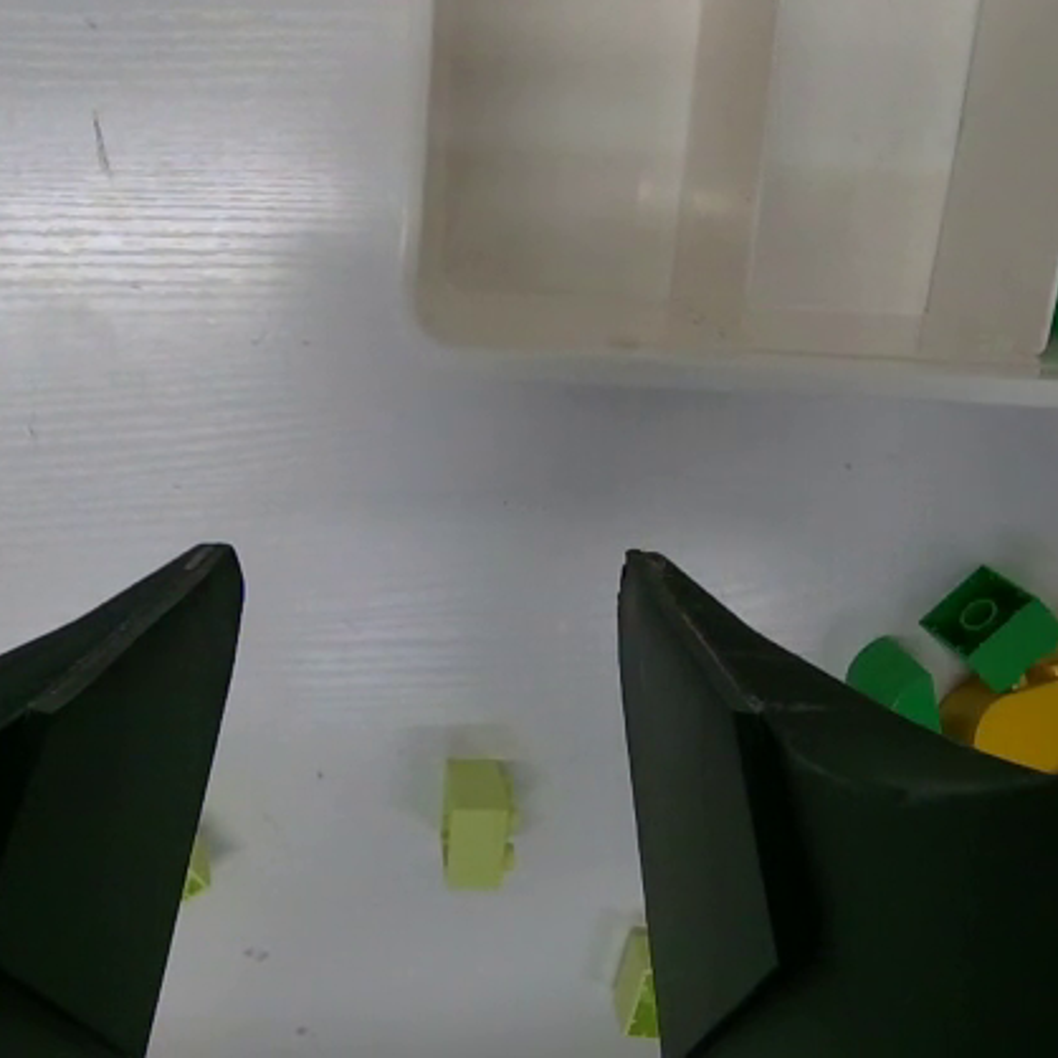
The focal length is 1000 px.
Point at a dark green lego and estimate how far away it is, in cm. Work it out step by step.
Pixel: (990, 621)
Edges: (957, 590), (1032, 665)
Size in the image = √((1032 - 957)² + (665 - 590)²) = 106 px
Actual size ≈ 3.4 cm
Depth = focal length · actual size / size in the image = 1000 · 3.4 / 106 = 32.1 cm
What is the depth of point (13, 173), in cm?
29.7
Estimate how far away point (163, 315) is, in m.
0.311
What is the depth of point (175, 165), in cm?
30.0
